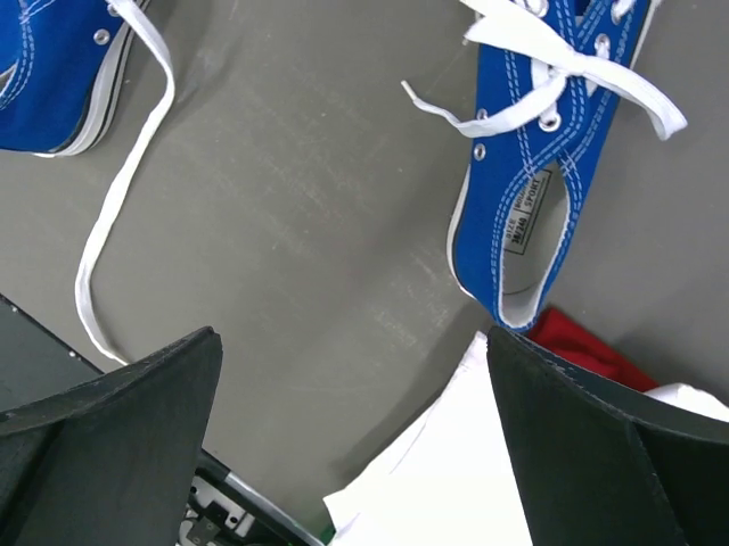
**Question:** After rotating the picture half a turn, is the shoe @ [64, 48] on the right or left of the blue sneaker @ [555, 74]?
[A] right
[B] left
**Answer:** A

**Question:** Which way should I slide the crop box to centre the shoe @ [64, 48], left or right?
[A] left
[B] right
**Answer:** A

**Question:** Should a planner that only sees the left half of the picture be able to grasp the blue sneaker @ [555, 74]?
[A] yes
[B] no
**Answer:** B

